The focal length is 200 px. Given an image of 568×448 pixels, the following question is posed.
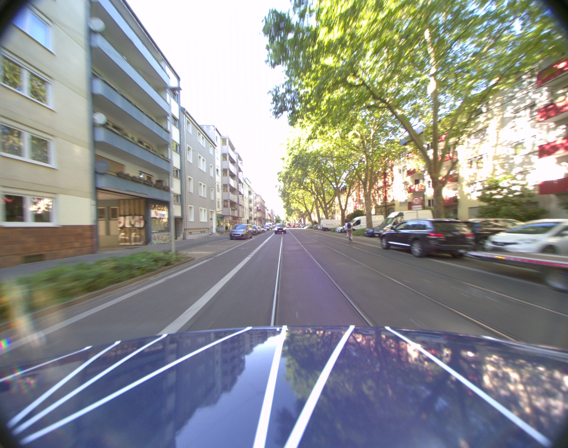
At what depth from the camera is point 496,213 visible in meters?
17.2

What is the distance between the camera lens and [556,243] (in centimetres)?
693

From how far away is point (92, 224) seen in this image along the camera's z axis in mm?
11182

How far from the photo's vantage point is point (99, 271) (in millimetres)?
5990

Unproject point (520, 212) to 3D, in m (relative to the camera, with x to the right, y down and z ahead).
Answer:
(20.42, -1.20, 17.27)

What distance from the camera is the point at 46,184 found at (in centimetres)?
915

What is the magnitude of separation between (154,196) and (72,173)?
573 cm

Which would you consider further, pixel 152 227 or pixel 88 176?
pixel 152 227

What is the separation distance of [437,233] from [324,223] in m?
33.4

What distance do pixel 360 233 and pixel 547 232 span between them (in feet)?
52.2

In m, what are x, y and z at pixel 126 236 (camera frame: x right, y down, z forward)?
(-12.64, 0.83, 15.86)

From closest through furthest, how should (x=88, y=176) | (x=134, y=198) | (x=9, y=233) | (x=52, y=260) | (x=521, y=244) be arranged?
(x=521, y=244)
(x=9, y=233)
(x=52, y=260)
(x=88, y=176)
(x=134, y=198)

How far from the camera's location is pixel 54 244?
9396 millimetres

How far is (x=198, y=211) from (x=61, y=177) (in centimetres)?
1525

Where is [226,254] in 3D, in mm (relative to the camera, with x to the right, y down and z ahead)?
(-3711, 1789, 12684)

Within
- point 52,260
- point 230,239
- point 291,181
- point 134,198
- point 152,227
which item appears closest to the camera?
point 52,260

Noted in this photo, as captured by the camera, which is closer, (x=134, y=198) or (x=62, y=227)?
(x=62, y=227)

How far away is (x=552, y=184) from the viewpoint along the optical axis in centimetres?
1474

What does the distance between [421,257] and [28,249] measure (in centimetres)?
1651

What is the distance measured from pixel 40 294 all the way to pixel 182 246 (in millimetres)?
12289

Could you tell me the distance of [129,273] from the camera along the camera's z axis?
6.65 m

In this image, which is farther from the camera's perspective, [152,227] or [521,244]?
[152,227]

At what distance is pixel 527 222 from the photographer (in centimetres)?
1580
